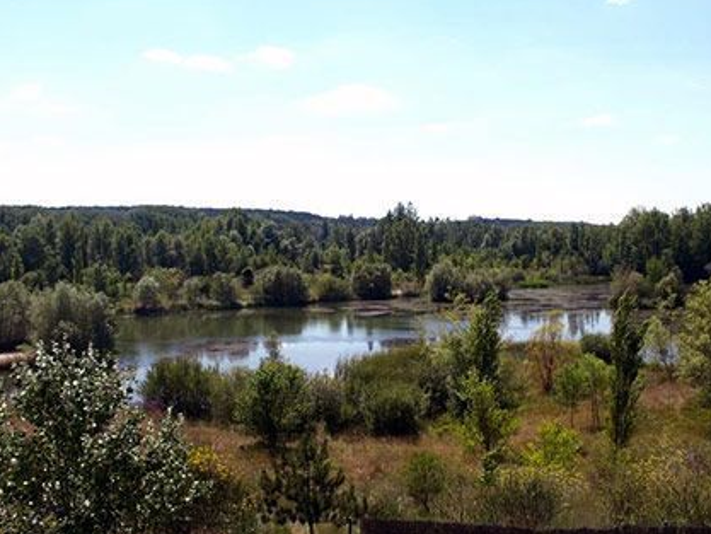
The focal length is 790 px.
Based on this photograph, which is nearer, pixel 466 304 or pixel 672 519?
pixel 672 519

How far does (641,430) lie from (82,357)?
2381 centimetres

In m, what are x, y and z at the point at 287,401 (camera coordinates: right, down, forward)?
(-2.04, 4.06, 23.70)

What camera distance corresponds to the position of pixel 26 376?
7.34m

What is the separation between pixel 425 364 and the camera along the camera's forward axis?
3646 cm

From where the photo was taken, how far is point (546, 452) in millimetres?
17427

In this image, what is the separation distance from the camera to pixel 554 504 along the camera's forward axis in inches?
516

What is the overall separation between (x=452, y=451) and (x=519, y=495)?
15.1 m

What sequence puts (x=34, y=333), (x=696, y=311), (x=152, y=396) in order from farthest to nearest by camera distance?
(x=34, y=333) > (x=152, y=396) > (x=696, y=311)

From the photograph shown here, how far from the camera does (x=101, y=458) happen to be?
22.1 ft

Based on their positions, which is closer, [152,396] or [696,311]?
[696,311]

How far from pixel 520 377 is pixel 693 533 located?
25.5 m

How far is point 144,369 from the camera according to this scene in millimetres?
45704

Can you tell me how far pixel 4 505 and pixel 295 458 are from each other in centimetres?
930

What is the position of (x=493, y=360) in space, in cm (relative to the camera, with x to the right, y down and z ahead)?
(413, 281, 2344)

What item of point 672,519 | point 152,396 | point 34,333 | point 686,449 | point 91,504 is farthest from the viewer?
point 34,333

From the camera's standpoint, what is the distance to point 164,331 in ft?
216

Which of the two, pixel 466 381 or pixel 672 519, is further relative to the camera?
pixel 466 381

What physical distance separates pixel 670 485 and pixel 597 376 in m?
19.7

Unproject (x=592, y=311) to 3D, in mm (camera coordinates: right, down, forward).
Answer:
(22563, 4237, 74515)

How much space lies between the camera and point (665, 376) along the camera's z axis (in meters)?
38.4

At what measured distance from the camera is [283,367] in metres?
23.6

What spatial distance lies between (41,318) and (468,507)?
44145 millimetres
